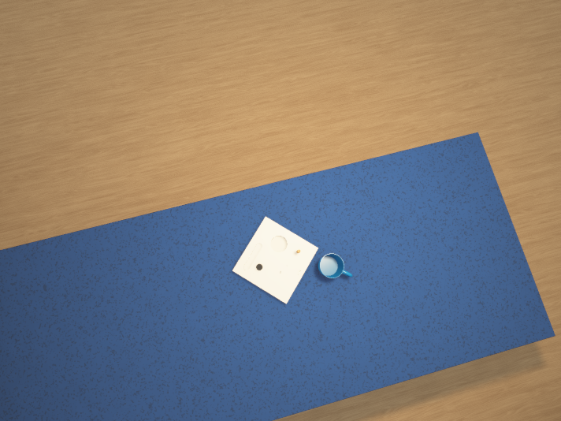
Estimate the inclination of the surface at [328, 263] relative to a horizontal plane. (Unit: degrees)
0
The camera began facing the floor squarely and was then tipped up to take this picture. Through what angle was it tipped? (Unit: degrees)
10
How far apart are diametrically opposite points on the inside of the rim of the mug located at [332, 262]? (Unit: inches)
2.8
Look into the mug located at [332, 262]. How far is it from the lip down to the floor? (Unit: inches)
2.7
